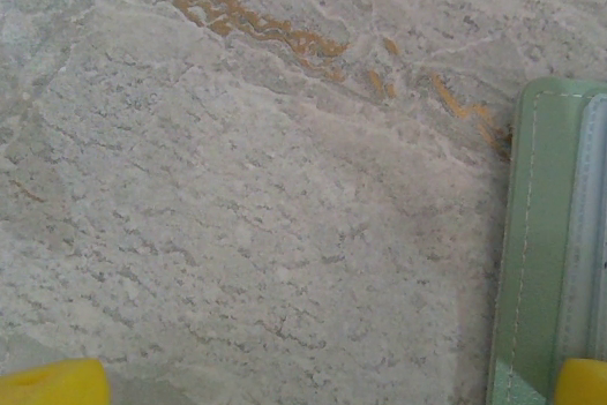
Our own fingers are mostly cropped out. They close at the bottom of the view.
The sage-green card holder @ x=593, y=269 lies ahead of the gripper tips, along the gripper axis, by 0.011 metres.
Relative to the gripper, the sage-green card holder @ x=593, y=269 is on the right.
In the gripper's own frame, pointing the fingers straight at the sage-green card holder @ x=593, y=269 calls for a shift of 0.054 metres to the right and 0.022 metres up.
